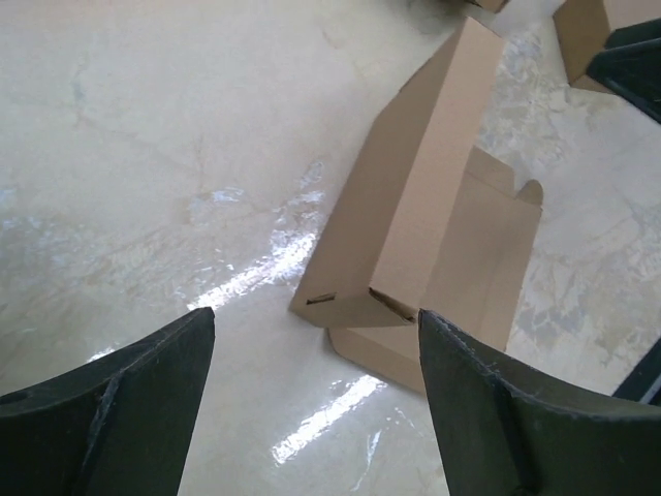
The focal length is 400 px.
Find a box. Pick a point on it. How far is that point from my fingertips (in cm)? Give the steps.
Where the fingertips would meet: pixel (314, 317), depth ~ 14.8 cm
Box: pixel (366, 278), depth ~ 20.0 cm
Forward = object depth - fingertip depth = 20.0 - 14.8 = 5.2 cm
Right of the fingertips ~ 2.3 cm
Down from the fingertips ~ -1.1 cm
Straight-line distance = sqrt(forward**2 + right**2 + down**2) = sqrt(5.2**2 + 2.3**2 + (-1.1)**2) = 5.8 cm
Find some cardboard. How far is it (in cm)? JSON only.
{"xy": [586, 23], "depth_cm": 45.2}
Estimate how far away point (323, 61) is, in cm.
37.5
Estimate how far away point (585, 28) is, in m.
0.45
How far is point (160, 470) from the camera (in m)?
0.10
